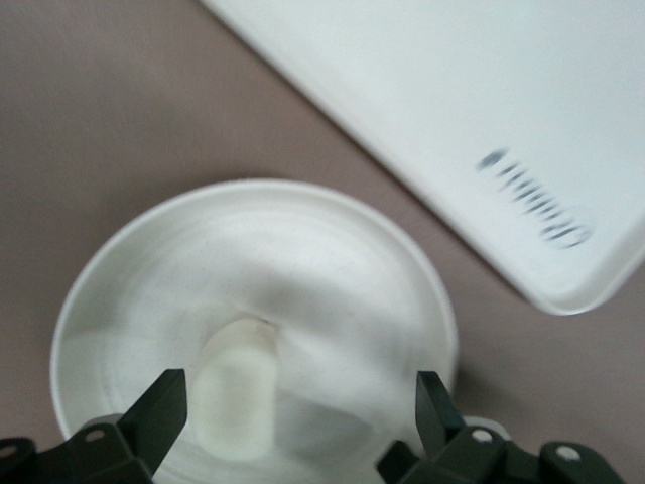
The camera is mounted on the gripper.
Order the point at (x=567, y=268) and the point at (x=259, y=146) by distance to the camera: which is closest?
point at (x=259, y=146)

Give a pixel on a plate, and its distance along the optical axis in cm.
(x=302, y=197), 18.7 cm

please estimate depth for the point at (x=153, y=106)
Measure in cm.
18.4

